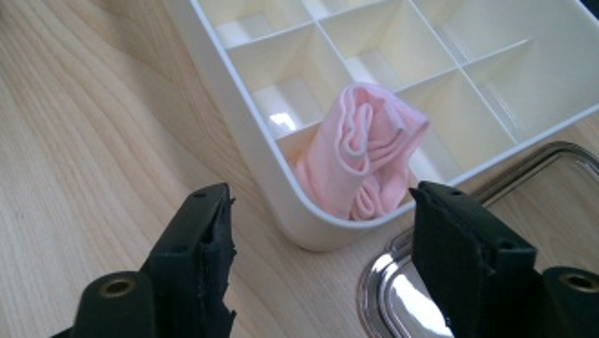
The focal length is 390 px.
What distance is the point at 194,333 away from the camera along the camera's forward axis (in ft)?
0.23

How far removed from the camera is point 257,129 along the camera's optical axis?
16.2 centimetres

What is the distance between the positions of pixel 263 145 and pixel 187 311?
0.10 m

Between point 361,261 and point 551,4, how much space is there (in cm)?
18.5

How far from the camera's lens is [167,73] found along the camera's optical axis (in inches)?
9.83

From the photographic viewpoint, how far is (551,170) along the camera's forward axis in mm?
268

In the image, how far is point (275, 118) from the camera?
0.25 m

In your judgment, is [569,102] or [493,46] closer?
[569,102]

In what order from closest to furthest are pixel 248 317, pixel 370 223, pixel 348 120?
pixel 370 223 < pixel 348 120 < pixel 248 317

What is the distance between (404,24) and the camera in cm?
25.2

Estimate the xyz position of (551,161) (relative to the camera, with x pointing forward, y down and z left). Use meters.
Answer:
(0.268, -0.005, -0.170)

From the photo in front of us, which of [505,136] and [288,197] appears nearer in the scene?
[288,197]

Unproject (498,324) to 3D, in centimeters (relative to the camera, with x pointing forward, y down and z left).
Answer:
(7.2, 2.9, -3.7)

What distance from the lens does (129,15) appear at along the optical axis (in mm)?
263

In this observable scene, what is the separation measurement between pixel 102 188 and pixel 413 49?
0.20 metres

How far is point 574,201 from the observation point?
0.26m

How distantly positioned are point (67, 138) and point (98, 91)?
35 mm

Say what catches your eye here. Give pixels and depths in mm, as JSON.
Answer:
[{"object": "rolled pink cloth", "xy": [366, 161], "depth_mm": 172}, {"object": "shiny metal tray", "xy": [413, 311], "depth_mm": 214}, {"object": "white divided organiser box", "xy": [560, 94], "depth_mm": 242}]
